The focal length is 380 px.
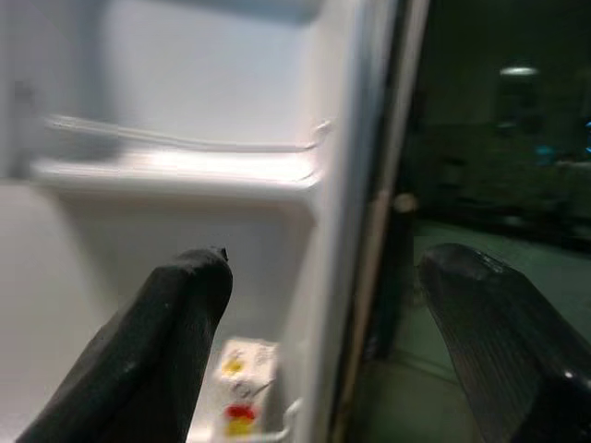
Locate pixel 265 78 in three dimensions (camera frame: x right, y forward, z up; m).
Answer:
(-0.019, 0.207, 0.079)

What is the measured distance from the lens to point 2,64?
148 millimetres

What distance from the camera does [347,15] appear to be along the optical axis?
19.7cm

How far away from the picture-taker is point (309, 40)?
201mm

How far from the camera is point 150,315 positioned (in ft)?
0.212

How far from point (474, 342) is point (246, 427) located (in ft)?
0.719

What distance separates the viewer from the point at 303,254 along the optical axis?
0.788ft

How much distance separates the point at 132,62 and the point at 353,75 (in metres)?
0.117

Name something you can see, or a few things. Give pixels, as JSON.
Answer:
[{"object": "door shelf", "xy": [185, 166]}]

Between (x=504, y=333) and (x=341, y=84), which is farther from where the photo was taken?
(x=341, y=84)

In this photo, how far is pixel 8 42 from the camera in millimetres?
151

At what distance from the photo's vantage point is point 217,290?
8.7 centimetres

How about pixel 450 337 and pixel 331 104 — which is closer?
pixel 450 337

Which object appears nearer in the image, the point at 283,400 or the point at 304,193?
the point at 304,193

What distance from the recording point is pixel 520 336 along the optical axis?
0.203 ft

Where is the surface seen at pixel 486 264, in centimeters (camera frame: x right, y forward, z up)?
(4.0, 8.0, -0.9)

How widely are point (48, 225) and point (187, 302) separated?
0.190 m

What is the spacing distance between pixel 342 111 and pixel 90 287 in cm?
18.3
